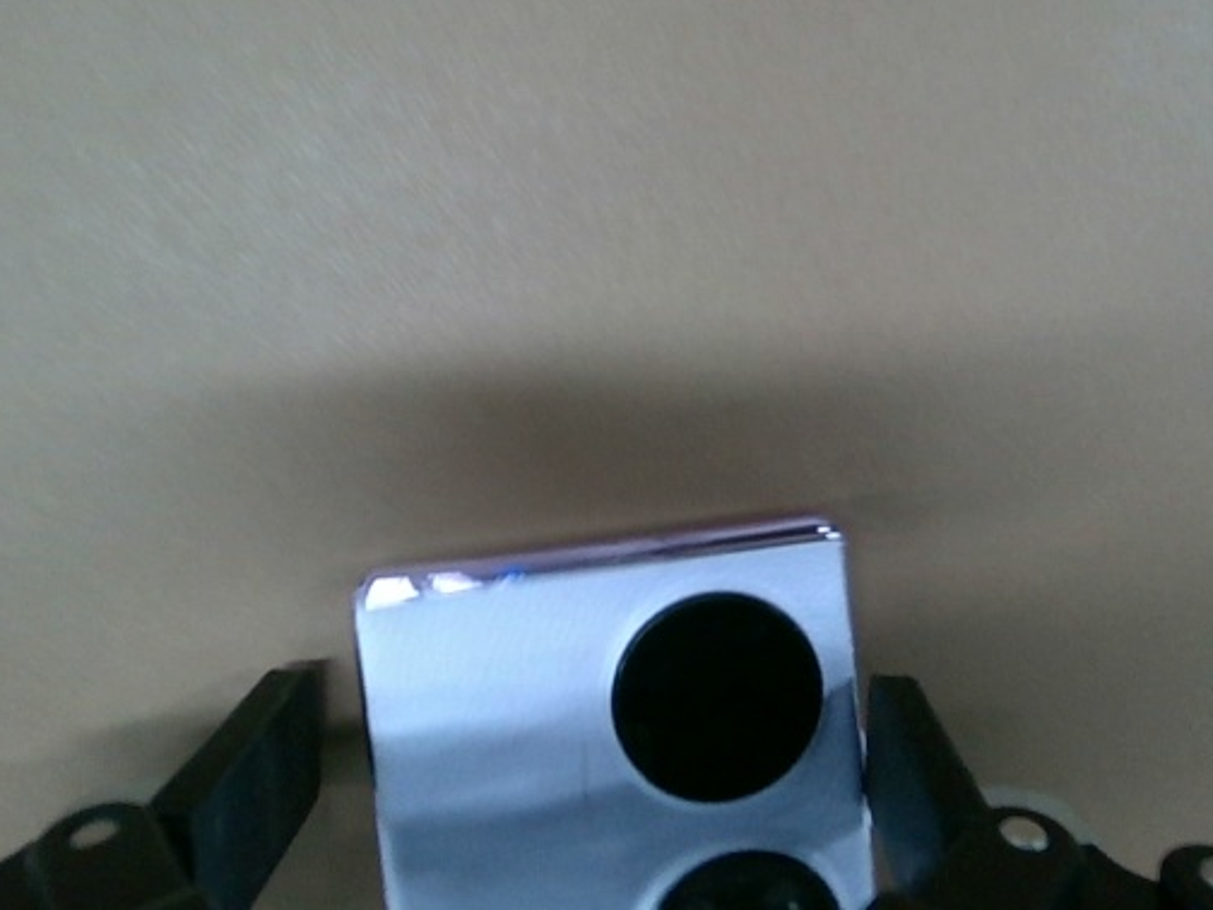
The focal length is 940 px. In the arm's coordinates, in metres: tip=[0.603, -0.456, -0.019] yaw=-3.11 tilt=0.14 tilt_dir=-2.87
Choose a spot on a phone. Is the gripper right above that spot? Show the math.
Phone: pixel (614, 728)
Where the gripper would land: (594, 695)
Offset right in the picture ≈ 0.002 m
Offset up in the picture ≈ 0.004 m
Picture right, in the arm's axes = (cos(yaw), sin(yaw)) = (cos(-3.11), sin(-3.11)) = (-1.000, -0.032)
Picture up, in the arm's axes = (-sin(yaw), cos(yaw)) = (0.032, -1.000)
Move = offset right · picture right + offset up · picture up = 0.002 · (-1.000, -0.032) + 0.004 · (0.032, -1.000) = (-0.002, -0.004) m
Target = tip + move = (0.603, -0.456) + (-0.002, -0.004) = (0.601, -0.460) m
Length of the move = √((-0.002)² + (-0.004)²) = 0.004 m
Lined up (within 0.02 m)? 0.004 < 0.02, so yes
